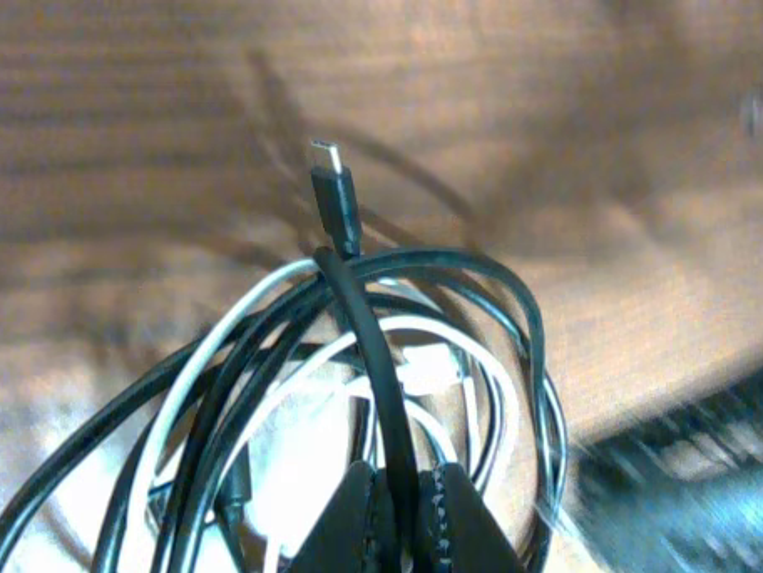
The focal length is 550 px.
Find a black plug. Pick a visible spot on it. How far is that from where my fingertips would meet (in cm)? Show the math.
Where the fingertips would meet: at (403, 494), depth ≈ 9.5 cm
Black plug: at (332, 178), depth ≈ 15.7 cm
Ahead = object depth − fingertip depth = 15.7 − 9.5 = 6.2 cm
Right of the fingertips ≈ -2.1 cm
Down from the fingertips ≈ -7.0 cm
Straight-line distance = √(ahead² + right² + down²) = √(6.2² + (-2.1)² + (-7.0)²) = 9.6 cm
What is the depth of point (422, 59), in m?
0.174
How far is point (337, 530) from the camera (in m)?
0.069
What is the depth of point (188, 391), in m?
0.143
